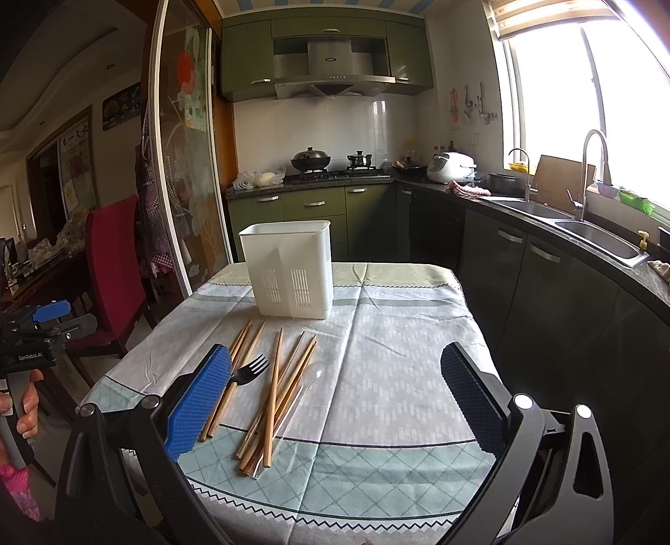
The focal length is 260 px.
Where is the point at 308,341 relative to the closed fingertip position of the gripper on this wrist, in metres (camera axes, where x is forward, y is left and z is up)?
(0.260, 0.039, -0.062)

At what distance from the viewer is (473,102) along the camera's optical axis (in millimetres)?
1345

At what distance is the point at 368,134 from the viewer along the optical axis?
6.981 feet

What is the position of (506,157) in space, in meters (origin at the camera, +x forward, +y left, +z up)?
(1.248, -1.111, 0.765)

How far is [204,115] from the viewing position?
1.272m

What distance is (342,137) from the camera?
211.2cm

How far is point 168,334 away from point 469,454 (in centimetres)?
51.0

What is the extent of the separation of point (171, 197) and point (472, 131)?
194.9 cm

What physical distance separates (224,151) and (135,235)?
39.43 inches

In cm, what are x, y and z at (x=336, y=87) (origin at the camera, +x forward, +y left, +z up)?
(166.5, -2.7, 151.6)

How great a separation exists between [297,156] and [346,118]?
661 mm

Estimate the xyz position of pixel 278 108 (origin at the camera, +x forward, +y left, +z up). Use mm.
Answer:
(1914, 485, 1496)

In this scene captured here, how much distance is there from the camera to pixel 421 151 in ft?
6.816

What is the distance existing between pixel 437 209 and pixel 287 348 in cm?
120.8

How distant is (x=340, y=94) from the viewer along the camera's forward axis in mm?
1807

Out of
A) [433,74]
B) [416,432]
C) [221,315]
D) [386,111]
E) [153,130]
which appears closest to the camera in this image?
[416,432]

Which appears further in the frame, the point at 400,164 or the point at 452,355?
the point at 400,164

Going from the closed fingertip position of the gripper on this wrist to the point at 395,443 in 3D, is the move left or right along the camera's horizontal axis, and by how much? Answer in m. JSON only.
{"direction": "right", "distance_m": 0.064}

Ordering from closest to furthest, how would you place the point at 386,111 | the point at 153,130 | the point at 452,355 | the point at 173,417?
the point at 173,417, the point at 452,355, the point at 153,130, the point at 386,111

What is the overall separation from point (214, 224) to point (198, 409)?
1.650 meters

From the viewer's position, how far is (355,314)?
17.43 inches

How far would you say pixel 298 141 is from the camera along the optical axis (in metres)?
2.071

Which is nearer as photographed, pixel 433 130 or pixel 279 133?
pixel 433 130

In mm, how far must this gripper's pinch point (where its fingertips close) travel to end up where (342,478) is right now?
169

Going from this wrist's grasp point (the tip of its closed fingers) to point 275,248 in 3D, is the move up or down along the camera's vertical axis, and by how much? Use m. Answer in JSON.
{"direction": "up", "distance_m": 0.080}

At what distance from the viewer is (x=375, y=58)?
66.75 inches

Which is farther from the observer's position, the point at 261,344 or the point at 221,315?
the point at 221,315
